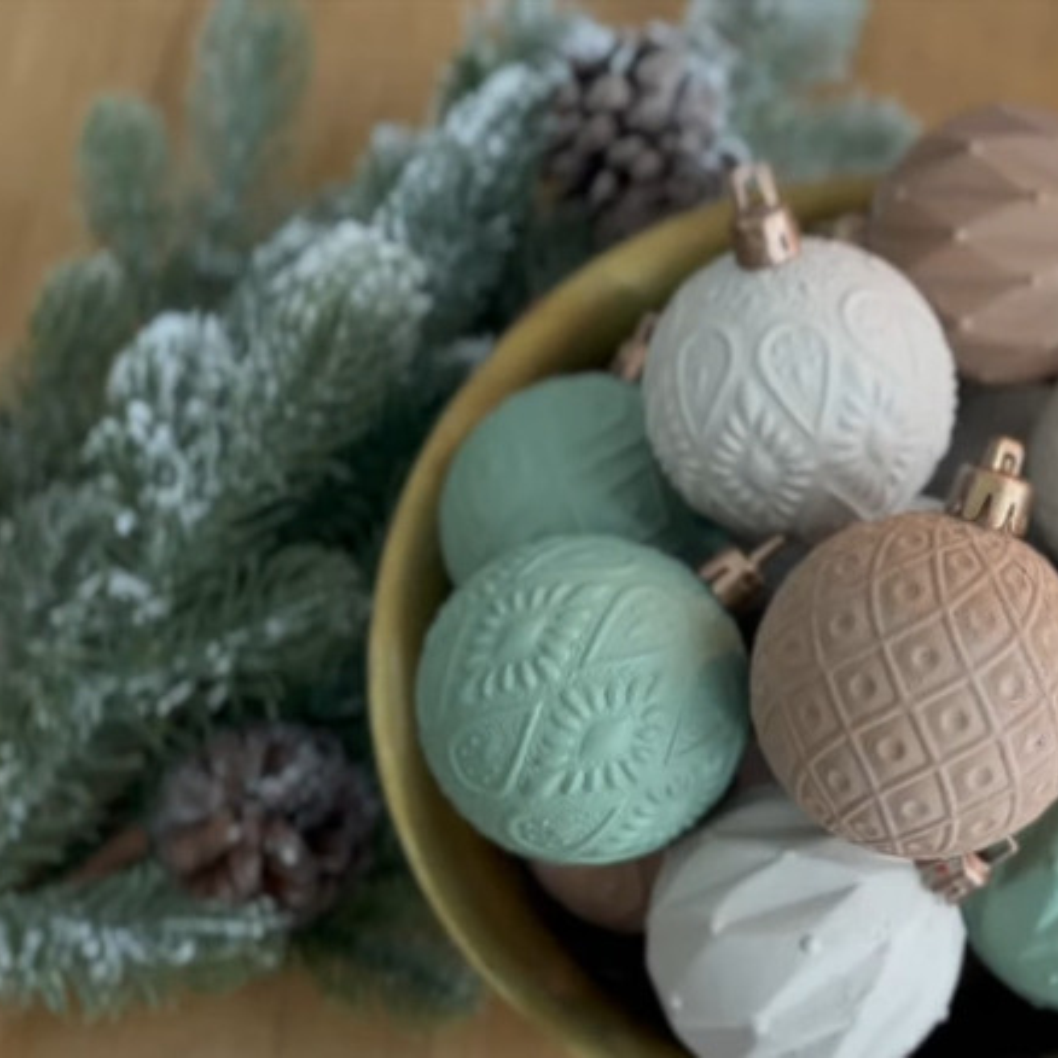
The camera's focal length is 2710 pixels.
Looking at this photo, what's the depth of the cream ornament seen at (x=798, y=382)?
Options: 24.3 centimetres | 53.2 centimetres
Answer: 53.2 centimetres
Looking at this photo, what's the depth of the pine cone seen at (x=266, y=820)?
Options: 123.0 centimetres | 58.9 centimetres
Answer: 58.9 centimetres
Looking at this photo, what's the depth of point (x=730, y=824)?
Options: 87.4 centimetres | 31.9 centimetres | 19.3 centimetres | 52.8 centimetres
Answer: 52.8 centimetres
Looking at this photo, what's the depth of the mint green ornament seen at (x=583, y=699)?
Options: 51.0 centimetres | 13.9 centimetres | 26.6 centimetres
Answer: 51.0 centimetres
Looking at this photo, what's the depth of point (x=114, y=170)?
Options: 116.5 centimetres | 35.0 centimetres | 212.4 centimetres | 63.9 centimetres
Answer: 63.9 centimetres
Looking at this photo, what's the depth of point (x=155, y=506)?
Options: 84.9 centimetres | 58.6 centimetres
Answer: 58.6 centimetres
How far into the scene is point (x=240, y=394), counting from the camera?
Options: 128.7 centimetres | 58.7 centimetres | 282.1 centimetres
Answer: 58.7 centimetres
